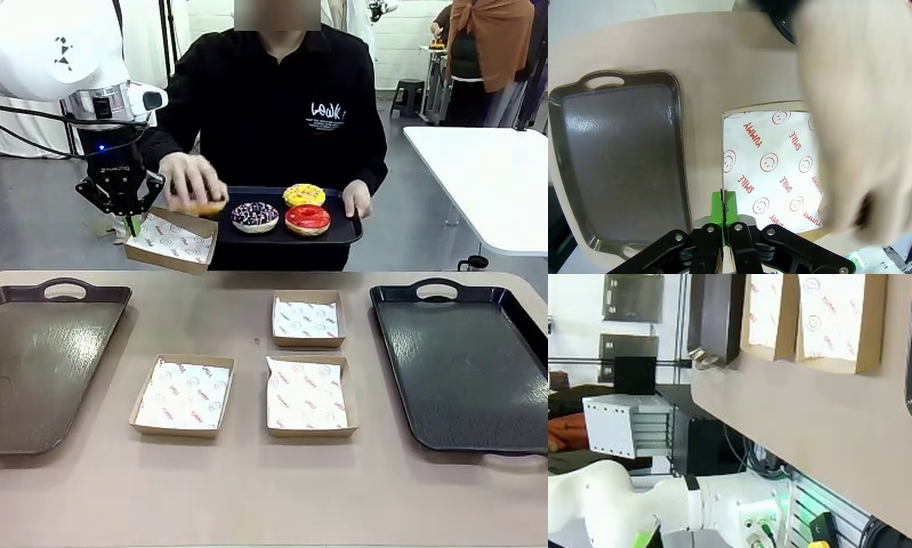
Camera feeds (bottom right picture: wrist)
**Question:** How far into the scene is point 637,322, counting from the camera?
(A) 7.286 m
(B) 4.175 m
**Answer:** (B)

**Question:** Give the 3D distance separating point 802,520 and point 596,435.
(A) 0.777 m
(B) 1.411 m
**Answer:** (B)

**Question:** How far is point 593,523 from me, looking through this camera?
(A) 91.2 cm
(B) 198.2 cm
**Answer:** (A)

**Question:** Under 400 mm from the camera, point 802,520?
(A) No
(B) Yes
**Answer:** (A)

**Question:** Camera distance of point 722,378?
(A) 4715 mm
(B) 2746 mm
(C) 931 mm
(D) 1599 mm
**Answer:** (C)

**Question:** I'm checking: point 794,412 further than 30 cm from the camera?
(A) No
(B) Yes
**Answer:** (B)

